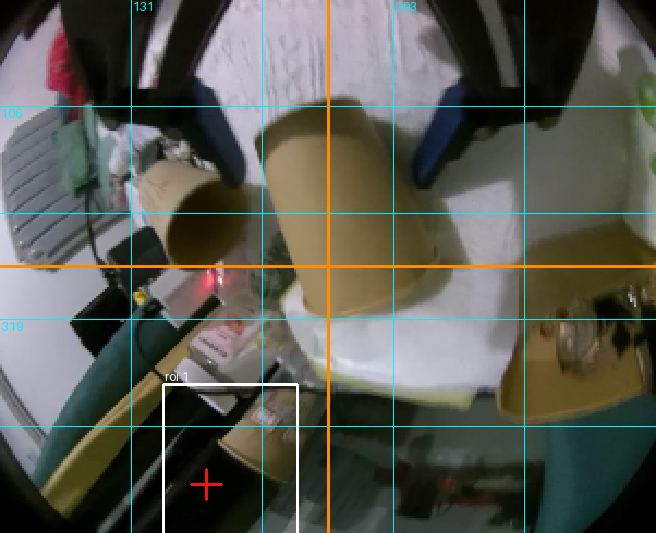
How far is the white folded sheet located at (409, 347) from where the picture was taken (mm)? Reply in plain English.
About 115mm.
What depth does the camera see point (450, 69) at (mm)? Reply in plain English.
Estimated at 84mm.
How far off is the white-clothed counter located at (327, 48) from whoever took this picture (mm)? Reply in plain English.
About 101mm from the camera.
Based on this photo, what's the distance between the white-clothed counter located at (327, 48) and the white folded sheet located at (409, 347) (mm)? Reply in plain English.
About 161mm apart.
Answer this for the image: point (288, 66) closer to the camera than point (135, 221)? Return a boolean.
true
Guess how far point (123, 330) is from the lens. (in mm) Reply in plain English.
About 536mm.
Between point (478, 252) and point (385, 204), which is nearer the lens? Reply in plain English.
Point (385, 204) is nearer the lens.
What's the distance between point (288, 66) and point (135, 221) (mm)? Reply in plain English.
approx 294mm
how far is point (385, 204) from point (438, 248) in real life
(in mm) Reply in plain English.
About 65mm, straight-line.
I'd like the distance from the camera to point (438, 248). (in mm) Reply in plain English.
That's 137mm.
